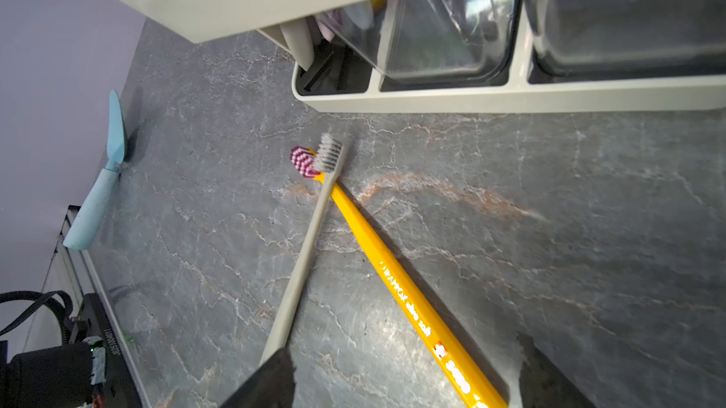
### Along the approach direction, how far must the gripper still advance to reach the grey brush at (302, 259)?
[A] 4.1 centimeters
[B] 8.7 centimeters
B

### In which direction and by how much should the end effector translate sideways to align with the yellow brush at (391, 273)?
Left: 0.8 centimeters.

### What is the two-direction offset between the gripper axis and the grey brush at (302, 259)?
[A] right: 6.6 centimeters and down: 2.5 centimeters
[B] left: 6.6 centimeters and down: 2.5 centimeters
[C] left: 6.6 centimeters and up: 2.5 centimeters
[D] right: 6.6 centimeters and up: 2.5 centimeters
B

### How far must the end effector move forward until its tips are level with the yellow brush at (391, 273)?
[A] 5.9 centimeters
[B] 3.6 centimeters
A

